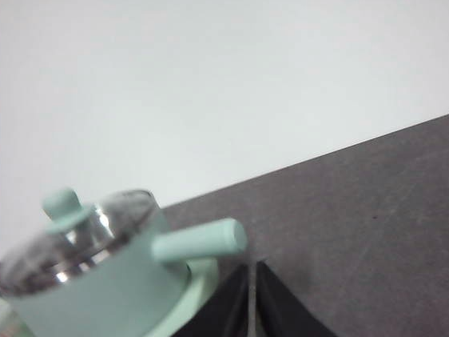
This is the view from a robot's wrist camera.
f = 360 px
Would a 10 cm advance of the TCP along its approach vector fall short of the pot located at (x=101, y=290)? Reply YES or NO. YES
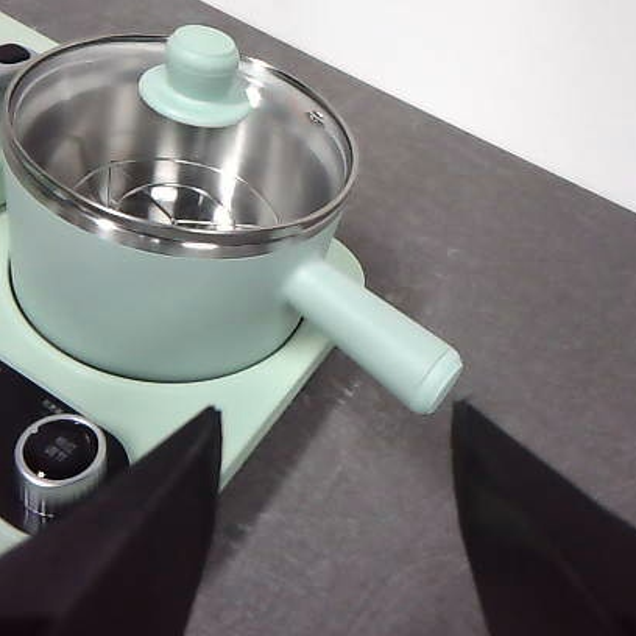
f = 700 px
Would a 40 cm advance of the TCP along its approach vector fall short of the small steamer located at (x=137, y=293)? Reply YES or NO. NO
